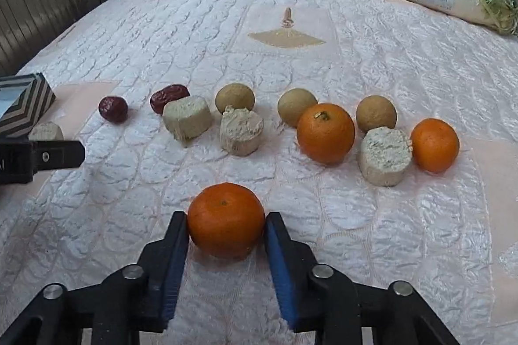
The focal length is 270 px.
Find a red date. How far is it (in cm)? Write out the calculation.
Position in the image: (171, 92)
Edge pixels: (151, 108), (184, 85)
Span in the image = √((184 - 151)² + (108 - 85)²) = 40 px
Real span ≈ 2.8 cm
Distance from the camera = focal length · real span / span in the image = 270 · 2.8 / 40 = 18.9 cm
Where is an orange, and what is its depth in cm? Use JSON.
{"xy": [325, 126], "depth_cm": 12.9}
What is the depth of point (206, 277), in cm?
11.7
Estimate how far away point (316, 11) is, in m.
0.281
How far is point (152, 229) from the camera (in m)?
0.138
